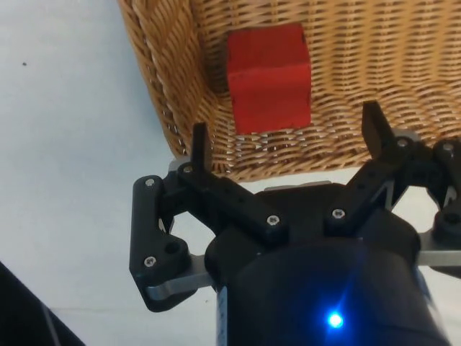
Going straight from the wicker basket near (161, 80) to the red cube near (268, 76) covers 6.3 cm.
The true width of the red cube near (268, 76) is 5.0 cm.
